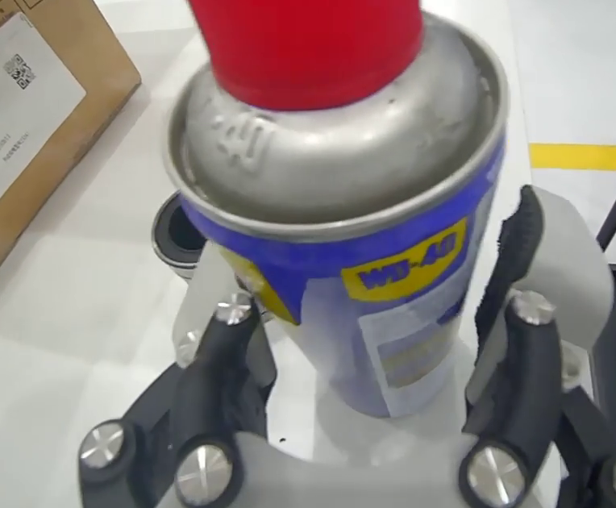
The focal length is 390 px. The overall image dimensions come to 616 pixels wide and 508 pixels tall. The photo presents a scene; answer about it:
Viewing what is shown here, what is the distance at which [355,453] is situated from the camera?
0.18 m

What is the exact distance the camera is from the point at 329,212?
0.209ft

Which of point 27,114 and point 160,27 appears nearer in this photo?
point 27,114

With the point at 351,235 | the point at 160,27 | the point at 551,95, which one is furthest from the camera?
the point at 551,95

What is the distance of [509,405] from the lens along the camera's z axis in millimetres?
66

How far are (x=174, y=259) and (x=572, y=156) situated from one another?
44.88 inches

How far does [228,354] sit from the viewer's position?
8.7 cm

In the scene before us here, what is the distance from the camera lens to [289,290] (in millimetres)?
79

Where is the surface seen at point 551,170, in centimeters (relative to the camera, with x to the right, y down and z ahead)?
(65.1, -22.0, 94.9)

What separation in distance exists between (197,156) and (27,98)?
0.30m

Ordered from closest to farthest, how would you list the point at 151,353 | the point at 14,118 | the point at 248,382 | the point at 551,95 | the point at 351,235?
1. the point at 351,235
2. the point at 248,382
3. the point at 151,353
4. the point at 14,118
5. the point at 551,95

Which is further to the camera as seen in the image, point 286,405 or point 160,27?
point 160,27

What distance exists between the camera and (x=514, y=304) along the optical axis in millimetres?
79

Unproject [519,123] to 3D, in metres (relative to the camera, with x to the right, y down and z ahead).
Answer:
(0.149, -0.092, 0.251)

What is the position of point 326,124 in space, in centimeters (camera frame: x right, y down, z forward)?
(0.2, -2.0, 6.0)

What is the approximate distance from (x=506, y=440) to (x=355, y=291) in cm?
3.7

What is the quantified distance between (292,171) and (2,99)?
12.22 inches

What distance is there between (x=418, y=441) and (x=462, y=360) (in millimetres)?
43

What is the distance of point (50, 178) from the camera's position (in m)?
0.32

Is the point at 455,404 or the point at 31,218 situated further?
the point at 31,218

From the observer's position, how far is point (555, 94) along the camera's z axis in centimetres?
109.6

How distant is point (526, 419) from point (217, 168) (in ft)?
0.23

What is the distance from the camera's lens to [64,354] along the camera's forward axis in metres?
0.25
